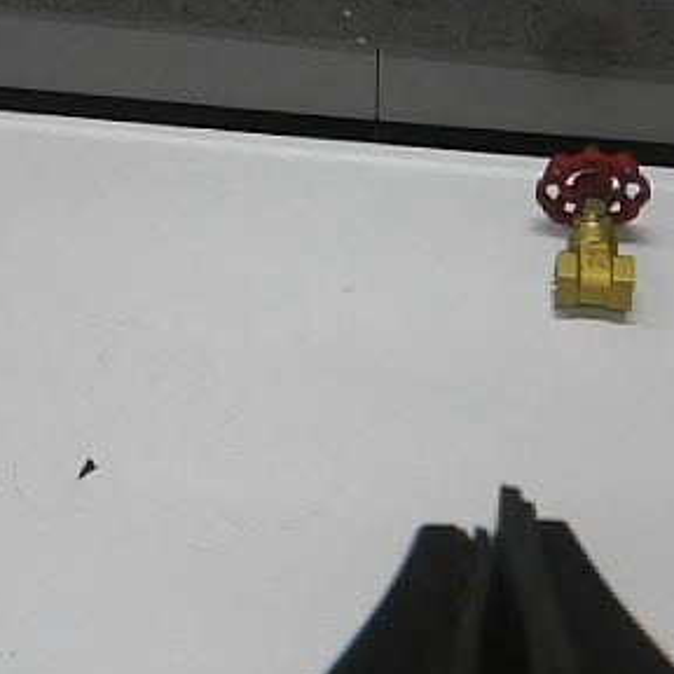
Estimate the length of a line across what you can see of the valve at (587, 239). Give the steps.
True size ≈ 7.2 cm
Edge pixels: (581, 305), (597, 149)
Size in the image = √((597 - 581)² + (305 - 149)²) = 157 px
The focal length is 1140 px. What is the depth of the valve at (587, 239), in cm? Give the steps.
Distance = focal length · true size / size in the image = 1140 · 7.2 / 157 = 52.3 cm
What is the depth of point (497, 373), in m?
0.474
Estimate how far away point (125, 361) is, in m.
0.461
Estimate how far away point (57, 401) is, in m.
0.442
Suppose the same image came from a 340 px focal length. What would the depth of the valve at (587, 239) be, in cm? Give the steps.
Distance = focal length · true size / size in the image = 340 · 7.2 / 157 = 15.6 cm
